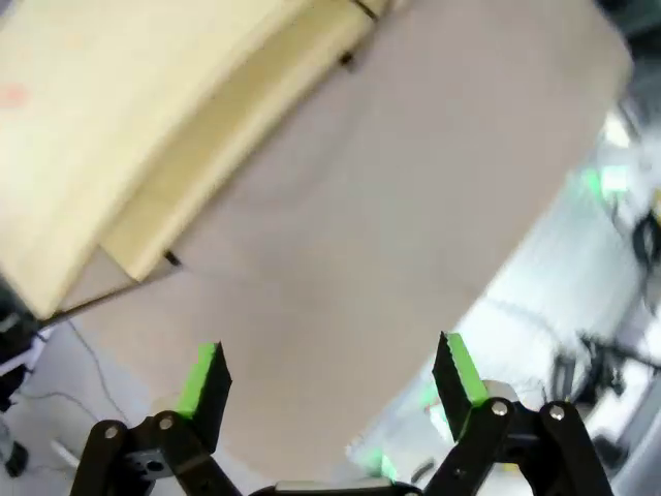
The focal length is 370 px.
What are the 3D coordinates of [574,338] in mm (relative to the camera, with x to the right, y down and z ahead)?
(607, 211, 784)

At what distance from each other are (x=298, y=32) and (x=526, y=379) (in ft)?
2.777

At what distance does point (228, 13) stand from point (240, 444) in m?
0.613

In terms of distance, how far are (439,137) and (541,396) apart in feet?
2.222

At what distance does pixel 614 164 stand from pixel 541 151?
314 mm

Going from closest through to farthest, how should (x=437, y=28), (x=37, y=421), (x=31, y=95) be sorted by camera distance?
(x=31, y=95)
(x=437, y=28)
(x=37, y=421)

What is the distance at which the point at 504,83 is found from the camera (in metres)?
0.565

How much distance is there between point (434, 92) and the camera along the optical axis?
1.816ft

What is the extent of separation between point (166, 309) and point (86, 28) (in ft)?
1.451

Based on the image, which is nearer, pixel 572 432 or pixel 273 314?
pixel 572 432

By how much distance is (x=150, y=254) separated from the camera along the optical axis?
0.375 metres

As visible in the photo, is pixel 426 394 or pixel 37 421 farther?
pixel 37 421

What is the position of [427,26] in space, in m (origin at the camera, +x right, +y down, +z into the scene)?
(0.161, -0.384, 0.539)

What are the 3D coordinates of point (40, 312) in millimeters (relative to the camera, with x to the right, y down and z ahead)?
(-196, 39, 196)

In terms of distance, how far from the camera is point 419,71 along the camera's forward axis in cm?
54.7

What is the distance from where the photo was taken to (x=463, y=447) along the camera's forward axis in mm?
80

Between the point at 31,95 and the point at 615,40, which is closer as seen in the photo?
the point at 31,95

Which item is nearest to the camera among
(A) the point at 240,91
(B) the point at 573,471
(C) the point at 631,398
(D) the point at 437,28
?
(B) the point at 573,471

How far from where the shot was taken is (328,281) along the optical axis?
56.5 cm

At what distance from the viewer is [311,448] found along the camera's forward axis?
0.584 m

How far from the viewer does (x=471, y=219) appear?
58.2 cm

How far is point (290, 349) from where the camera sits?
56.7 centimetres

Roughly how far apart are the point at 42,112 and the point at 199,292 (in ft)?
1.289
